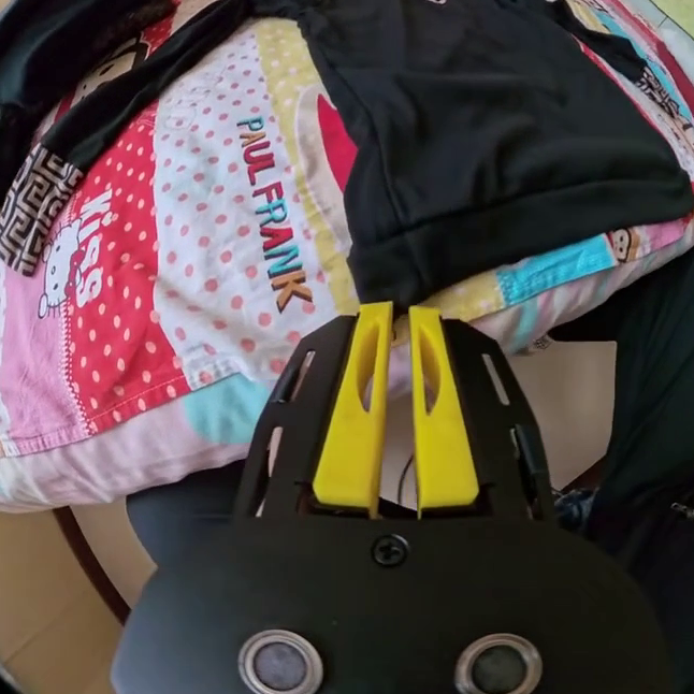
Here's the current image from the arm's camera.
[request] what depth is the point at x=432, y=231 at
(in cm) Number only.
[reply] 18.9
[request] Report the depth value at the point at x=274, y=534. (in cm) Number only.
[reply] 5.5
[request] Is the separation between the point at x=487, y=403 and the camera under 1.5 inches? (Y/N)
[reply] N
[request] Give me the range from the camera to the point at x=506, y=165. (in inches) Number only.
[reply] 7.7
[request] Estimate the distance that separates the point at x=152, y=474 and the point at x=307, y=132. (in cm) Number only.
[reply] 30.1
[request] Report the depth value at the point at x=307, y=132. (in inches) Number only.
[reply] 8.2
